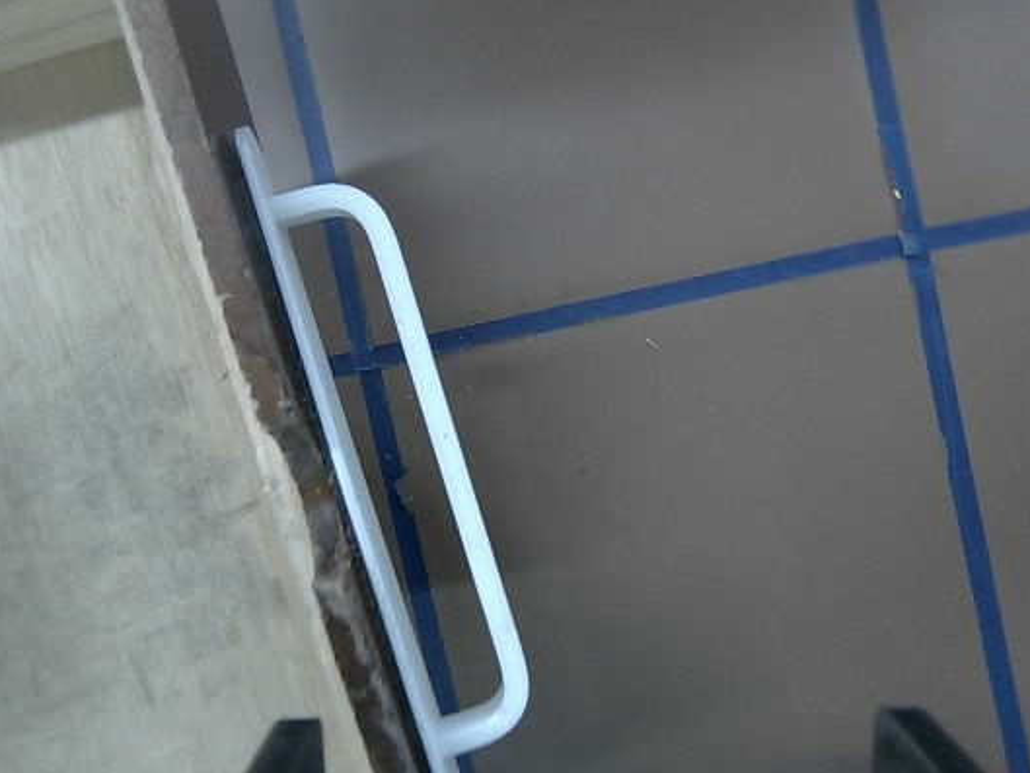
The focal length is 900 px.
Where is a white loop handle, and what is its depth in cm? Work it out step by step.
Position in the image: (454, 733)
Edges: (314, 185), (484, 744)
Span in the image = √((484 − 314)² + (744 − 185)²) = 584 px
Physical span ≈ 16.6 cm
Depth = focal length × physical span / span in the image = 900 × 16.6 / 584 = 25.6 cm
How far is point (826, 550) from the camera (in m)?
0.389
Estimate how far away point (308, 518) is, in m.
0.231
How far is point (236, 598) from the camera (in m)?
0.289
